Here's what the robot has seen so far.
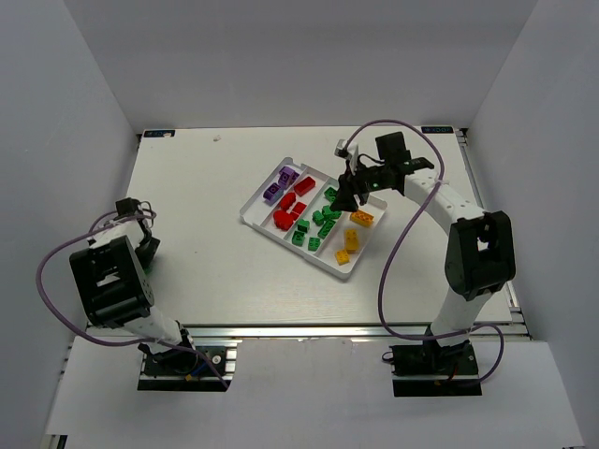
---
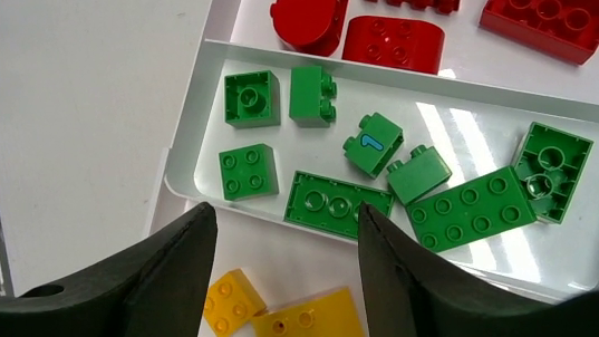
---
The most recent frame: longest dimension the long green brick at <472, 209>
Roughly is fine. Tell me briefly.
6 cm end to end.

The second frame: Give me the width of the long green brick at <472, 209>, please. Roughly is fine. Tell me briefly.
The long green brick at <472, 209>: about 3 cm.

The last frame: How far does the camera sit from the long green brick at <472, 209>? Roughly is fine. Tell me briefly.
Looks like 24 cm.

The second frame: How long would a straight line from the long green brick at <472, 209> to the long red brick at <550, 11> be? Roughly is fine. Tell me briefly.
Roughly 12 cm in a straight line.

